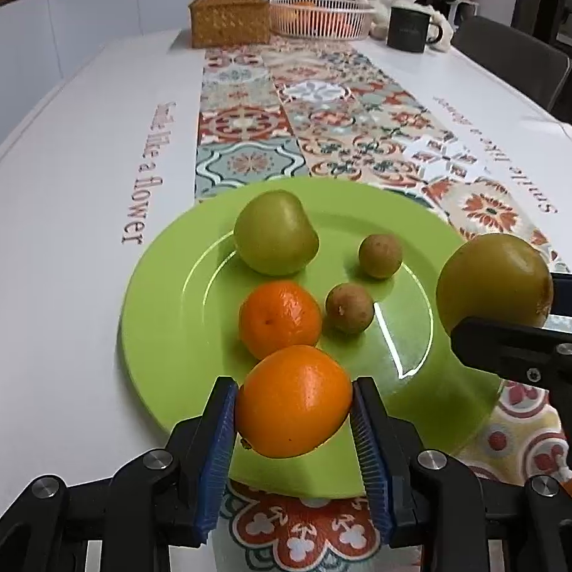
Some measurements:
If the mug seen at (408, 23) is nudged a bit to the left in the camera view, does the horizontal gap between it and the small orange seen at (292, 402) shrink? yes
Suppose the mug gets flicked horizontally so it crosses the whole picture before leaving. Does it go right or left? left
